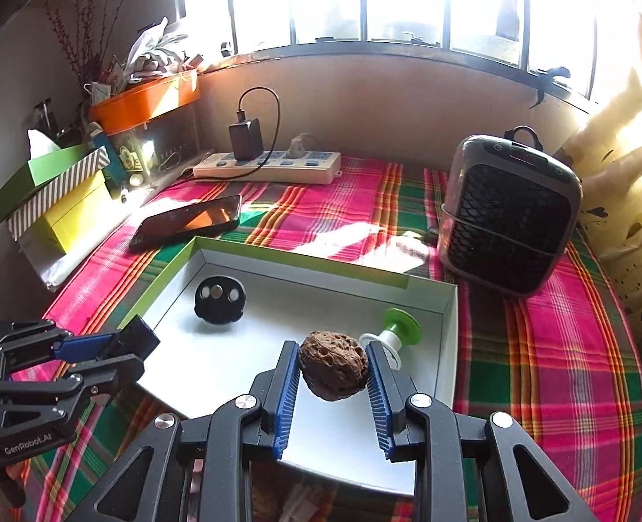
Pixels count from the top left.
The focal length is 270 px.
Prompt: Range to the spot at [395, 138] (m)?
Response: It's about 0.449 m away.

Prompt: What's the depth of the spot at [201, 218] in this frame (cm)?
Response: 32.9 cm, roughly.

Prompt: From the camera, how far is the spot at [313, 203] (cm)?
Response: Looks like 34.9 cm.

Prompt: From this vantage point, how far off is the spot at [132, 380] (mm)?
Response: It's roughly 129 mm from the lens.

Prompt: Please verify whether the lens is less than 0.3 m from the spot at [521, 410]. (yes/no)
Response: yes

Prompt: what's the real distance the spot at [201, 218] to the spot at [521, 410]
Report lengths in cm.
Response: About 39.3 cm, straight-line.

